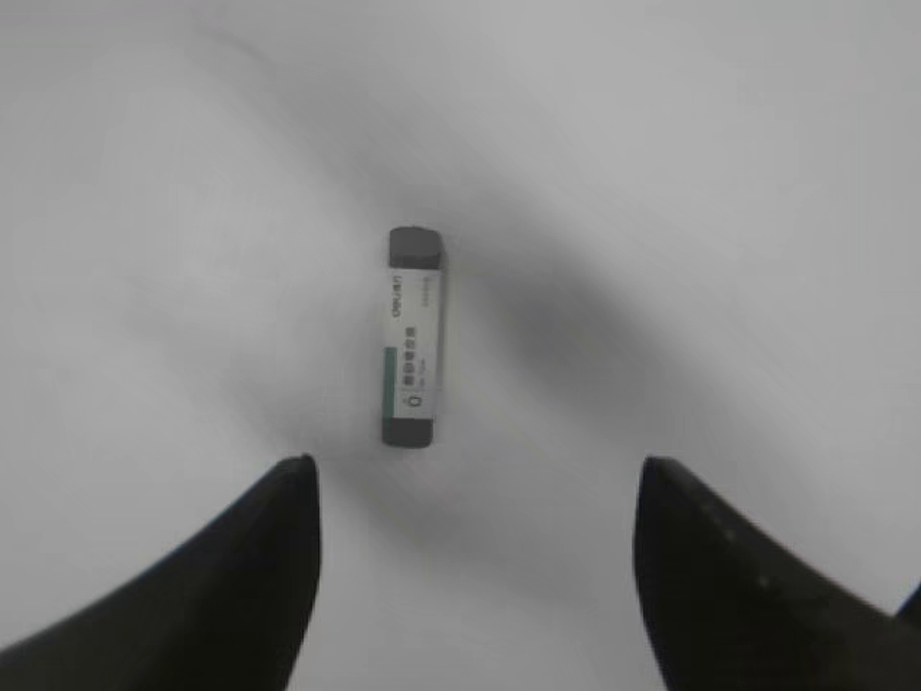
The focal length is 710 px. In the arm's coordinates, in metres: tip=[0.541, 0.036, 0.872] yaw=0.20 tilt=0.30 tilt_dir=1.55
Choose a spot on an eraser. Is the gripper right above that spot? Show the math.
Eraser: at (418, 248)
Where the gripper would land: (447, 398)
Offset right in the image ≈ -0.009 m
Offset up in the image ≈ 0.046 m
Image right, in the arm's axes = (cos(yaw), sin(yaw)) = (cos(0.20), sin(0.20)) = (0.980, 0.199)
Image up, in the arm's axes = (-sin(yaw), cos(yaw)) = (-0.199, 0.980)
Move = offset right × image right + offset up × image up = -0.009 × (0.980, 0.199) + 0.046 × (-0.199, 0.980) = (-0.018, 0.043) m
Goal = tip + move = (0.541, 0.036) + (-0.018, 0.043) = (0.523, 0.079) m
Length of the move = √((-0.018)² + 0.043²) = 0.047 m
Lined up (within 0.02 m)? 0.047 ≥ 0.02, so no
